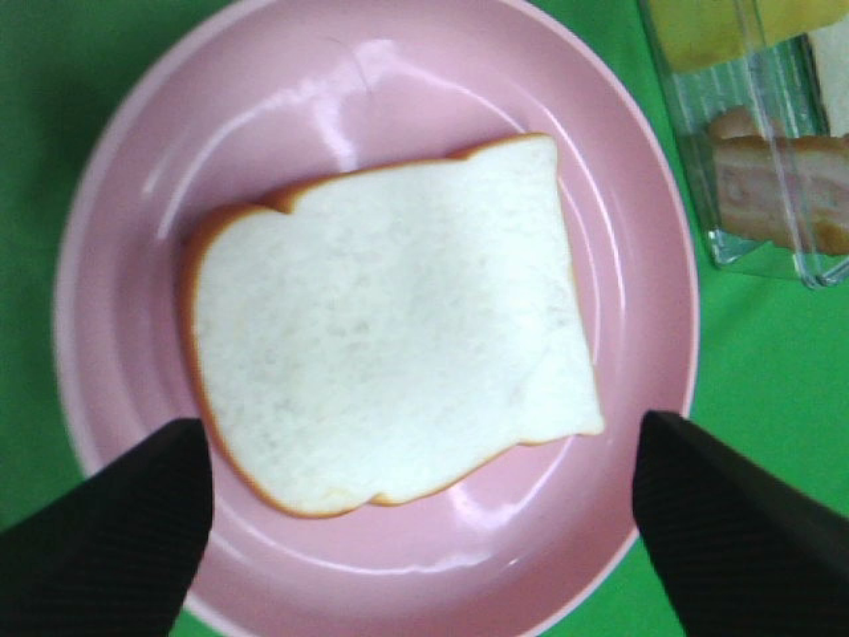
What's the lateral misalignment of the bread at (x=385, y=331) relative to the jaws?
1.0 cm to the left
What's the approach-axis offset to the bread at (x=385, y=331) from the fingertips?
approx. 7.3 cm
